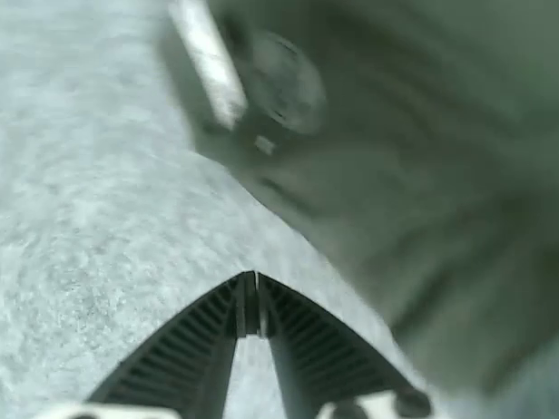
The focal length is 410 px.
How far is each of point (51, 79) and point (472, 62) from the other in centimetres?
19.9

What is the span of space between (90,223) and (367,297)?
5.90 inches

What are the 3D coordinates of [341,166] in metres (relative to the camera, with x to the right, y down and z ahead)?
(0.029, -0.020, 0.192)

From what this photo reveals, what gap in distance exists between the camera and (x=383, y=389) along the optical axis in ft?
0.268

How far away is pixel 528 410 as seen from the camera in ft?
0.645

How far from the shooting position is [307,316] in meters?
0.108

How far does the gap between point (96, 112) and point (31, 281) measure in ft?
0.343

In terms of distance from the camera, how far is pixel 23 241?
22.8 centimetres

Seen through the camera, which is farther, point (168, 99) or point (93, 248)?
point (93, 248)

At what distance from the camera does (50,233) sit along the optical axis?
22.4 centimetres

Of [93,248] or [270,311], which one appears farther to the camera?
[93,248]

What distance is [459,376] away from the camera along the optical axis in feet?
0.660

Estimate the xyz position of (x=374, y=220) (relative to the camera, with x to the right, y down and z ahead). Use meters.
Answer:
(0.045, 0.005, 0.195)

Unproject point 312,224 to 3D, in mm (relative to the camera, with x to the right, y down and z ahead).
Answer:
(16, 7, 200)

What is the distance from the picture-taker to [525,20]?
16.9 centimetres

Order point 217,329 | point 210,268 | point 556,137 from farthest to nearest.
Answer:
point 210,268 > point 556,137 > point 217,329

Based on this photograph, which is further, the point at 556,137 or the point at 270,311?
the point at 556,137

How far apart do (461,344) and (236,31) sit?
0.182m

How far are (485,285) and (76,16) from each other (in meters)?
0.233

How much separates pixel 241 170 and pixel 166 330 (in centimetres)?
11.0

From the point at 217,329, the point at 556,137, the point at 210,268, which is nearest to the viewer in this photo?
the point at 217,329

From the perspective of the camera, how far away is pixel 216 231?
20.8 centimetres

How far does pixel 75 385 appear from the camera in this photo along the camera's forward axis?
0.239 metres
